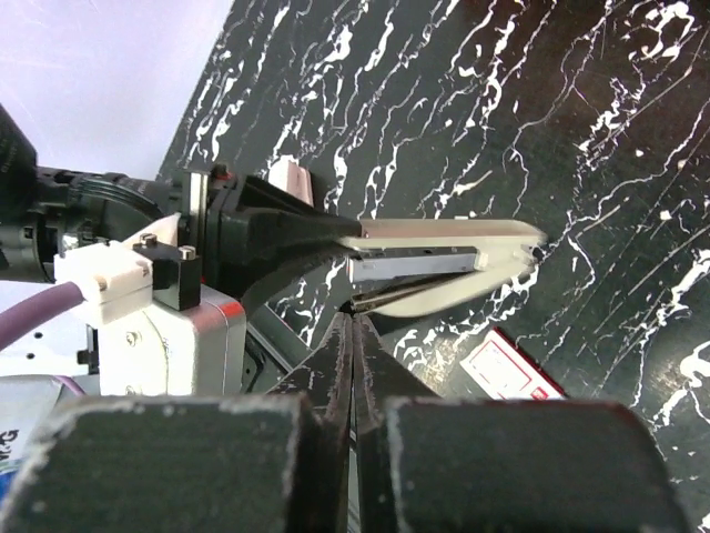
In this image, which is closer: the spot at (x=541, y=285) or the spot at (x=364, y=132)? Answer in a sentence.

Between the spot at (x=541, y=285) and the spot at (x=364, y=132), the one that comes first in depth is the spot at (x=541, y=285).

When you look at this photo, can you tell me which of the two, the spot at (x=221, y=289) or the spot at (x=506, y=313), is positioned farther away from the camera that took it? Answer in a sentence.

In this photo, of the spot at (x=221, y=289) and the spot at (x=506, y=313), the more distant one is the spot at (x=506, y=313).

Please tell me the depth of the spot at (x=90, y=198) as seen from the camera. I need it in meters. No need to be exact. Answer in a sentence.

The camera is separated from the spot at (x=90, y=198) by 0.19 meters.

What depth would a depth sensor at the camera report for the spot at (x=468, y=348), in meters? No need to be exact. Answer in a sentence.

The spot at (x=468, y=348) lies at roughly 0.36 meters from the camera.

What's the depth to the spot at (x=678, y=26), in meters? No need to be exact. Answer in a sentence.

The spot at (x=678, y=26) has a depth from the camera of 0.30 meters.

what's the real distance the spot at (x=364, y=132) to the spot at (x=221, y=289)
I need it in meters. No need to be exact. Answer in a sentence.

A string stretched from the spot at (x=364, y=132) to the spot at (x=221, y=289) would measure 0.30 meters.

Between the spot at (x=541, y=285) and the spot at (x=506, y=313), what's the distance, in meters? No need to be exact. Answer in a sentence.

From the spot at (x=541, y=285) to the spot at (x=506, y=313) it is 0.03 meters.

